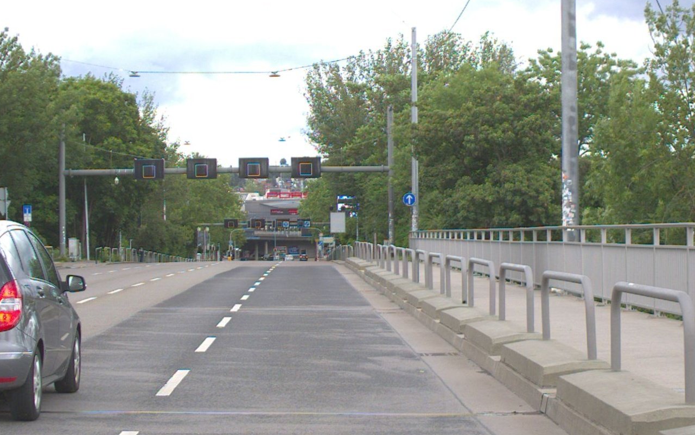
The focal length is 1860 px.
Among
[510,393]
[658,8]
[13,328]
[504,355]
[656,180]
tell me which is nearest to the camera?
[13,328]

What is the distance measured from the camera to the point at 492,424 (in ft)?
47.5

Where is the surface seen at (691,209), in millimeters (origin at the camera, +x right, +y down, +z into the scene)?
(6508, -144, 35234)

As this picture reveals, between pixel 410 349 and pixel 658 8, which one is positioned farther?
pixel 658 8

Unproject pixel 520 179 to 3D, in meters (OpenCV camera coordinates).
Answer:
(7.16, -1.57, 77.35)

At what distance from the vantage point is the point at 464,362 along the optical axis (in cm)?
2104

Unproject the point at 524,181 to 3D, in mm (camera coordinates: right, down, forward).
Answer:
(7388, -1515, 77760)

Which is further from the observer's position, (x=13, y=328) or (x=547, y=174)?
(x=547, y=174)

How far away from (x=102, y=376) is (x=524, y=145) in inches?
2447

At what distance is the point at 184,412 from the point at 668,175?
2419cm

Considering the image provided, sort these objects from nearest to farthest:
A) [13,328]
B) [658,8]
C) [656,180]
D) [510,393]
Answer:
[13,328] → [510,393] → [658,8] → [656,180]

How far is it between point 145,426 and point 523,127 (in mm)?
64703

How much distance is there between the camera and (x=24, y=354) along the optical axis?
1339cm

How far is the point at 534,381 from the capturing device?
55.8ft

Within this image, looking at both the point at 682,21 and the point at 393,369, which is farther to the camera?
the point at 682,21

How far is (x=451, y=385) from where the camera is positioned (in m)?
18.1

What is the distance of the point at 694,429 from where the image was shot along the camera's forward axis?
11509 mm

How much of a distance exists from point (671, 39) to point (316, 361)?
670 inches

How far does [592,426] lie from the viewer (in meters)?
13.4

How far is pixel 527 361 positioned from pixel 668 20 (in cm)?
1889

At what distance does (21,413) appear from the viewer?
13.4m

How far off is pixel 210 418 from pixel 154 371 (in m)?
5.12

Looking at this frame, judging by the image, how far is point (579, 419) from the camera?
13.9 meters
